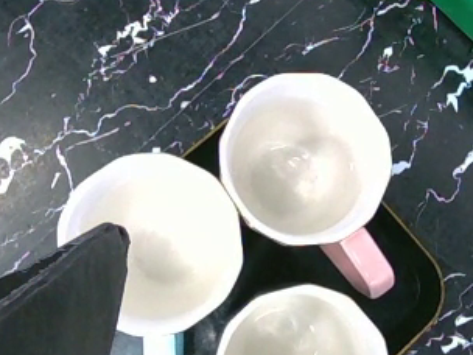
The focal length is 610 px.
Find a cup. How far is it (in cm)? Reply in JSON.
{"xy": [302, 148], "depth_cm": 32.9}
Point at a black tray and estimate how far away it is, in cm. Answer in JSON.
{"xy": [406, 312], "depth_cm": 39.8}
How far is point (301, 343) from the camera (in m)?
0.301
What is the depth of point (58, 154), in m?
0.387
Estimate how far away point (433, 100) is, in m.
0.429
